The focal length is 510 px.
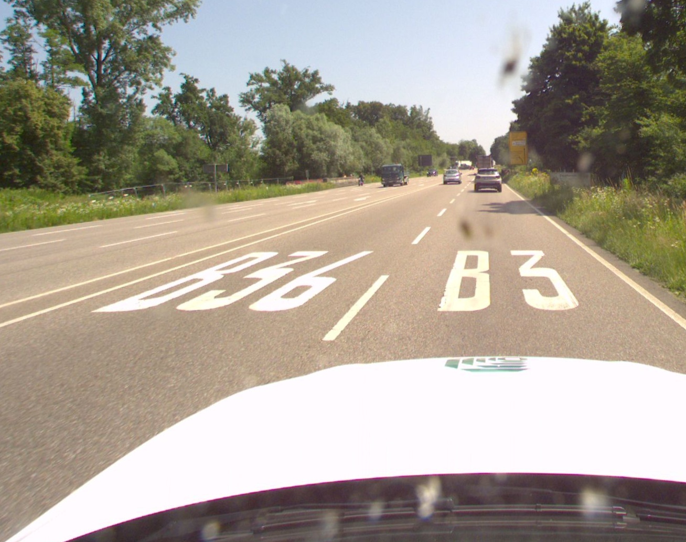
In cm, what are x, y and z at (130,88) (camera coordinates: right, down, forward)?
(-2586, -2313, 7069)

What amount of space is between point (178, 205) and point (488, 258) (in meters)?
31.3

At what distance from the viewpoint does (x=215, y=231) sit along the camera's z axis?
623 inches

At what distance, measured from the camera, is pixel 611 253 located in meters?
8.10

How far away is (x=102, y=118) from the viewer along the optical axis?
72.2 meters

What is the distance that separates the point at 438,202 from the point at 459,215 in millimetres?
6044

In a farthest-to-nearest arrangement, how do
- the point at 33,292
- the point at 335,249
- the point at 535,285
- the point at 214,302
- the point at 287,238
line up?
the point at 287,238 > the point at 335,249 > the point at 33,292 > the point at 214,302 > the point at 535,285

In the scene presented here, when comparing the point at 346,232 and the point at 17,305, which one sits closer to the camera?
the point at 17,305

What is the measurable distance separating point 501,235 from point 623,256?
11.6 feet

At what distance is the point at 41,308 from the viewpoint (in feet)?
23.6

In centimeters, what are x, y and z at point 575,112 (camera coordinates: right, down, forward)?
(2237, -1468, 4409)

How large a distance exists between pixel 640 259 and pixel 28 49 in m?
71.9

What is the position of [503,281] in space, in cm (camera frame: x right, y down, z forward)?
(217, 19, 668)

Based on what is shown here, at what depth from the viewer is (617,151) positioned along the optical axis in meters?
31.2

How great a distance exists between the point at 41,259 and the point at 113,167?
6784 cm

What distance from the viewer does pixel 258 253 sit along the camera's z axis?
33.5 feet

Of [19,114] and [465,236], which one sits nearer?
[465,236]

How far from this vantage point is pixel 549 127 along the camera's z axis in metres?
46.5

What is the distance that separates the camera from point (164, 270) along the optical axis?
9083 millimetres

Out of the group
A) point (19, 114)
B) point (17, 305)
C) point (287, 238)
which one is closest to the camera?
point (17, 305)

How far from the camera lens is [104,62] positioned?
75.5 meters

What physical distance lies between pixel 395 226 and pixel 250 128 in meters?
59.4

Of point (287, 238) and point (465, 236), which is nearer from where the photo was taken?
point (465, 236)
